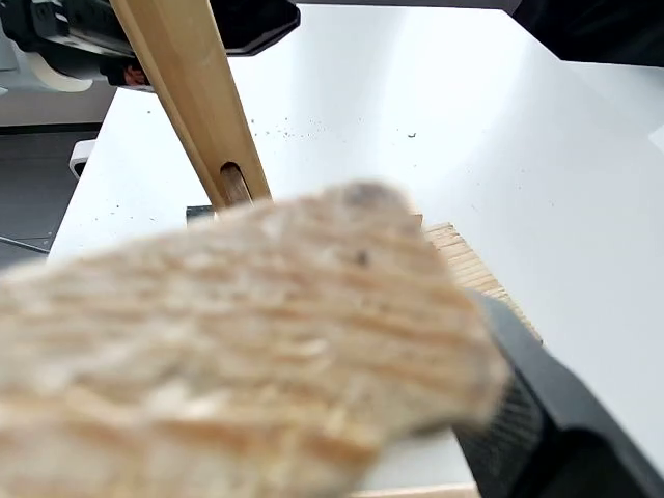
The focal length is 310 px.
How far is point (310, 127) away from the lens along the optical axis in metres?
0.44

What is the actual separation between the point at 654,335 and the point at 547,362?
0.34 m

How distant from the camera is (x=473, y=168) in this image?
40.5 cm

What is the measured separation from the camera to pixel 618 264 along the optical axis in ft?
1.07

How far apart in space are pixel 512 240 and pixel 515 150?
170 millimetres

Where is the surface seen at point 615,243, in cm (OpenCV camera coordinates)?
(32.1, -2.8, 34.3)

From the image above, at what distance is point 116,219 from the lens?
1.074 feet

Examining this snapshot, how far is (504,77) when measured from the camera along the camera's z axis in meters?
0.55

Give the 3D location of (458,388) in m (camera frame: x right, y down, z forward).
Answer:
(0.029, 0.025, 0.066)

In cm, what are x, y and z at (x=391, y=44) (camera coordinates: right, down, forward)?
(13.3, -42.6, 60.0)

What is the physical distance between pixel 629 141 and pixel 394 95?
1.154ft

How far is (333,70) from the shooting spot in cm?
53.4

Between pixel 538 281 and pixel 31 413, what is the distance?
0.37 meters

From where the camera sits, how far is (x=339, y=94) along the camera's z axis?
1.608ft

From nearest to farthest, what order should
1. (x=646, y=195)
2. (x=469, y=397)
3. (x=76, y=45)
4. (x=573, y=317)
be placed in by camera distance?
1. (x=469, y=397)
2. (x=76, y=45)
3. (x=573, y=317)
4. (x=646, y=195)

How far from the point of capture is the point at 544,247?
33.6 cm

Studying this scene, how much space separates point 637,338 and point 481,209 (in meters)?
0.18

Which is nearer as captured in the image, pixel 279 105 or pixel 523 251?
pixel 523 251

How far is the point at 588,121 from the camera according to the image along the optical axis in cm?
48.3

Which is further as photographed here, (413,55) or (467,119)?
(413,55)

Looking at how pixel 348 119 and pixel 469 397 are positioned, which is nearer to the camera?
pixel 469 397

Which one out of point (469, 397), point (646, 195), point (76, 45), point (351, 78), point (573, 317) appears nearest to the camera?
point (469, 397)

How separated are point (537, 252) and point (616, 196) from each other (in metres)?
0.17
